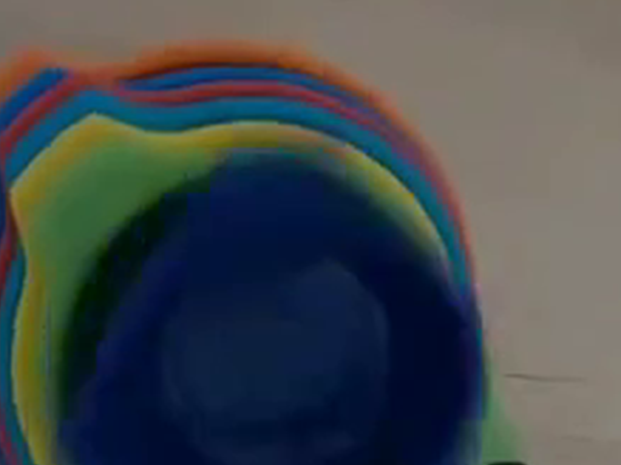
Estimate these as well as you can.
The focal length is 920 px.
The range from the camera to the spot at <466, 55> is 21.3 centimetres.
Measured from the camera, the dark blue cup seen at <270, 370> is 13.1 centimetres away.
The camera depth at the spot at <523, 355> is 23.0 centimetres.
The camera is separated from the spot at <301, 387> by 13.1 centimetres.
Of the pair the spot at <596, 276> and the spot at <395, 392>, the one farther out is the spot at <596, 276>.
The estimated distance from the dark blue cup seen at <270, 370> to the spot at <395, 392> is 1.8 centimetres.
From where the picture was taken, the spot at <202, 24> is about 19.2 centimetres away.
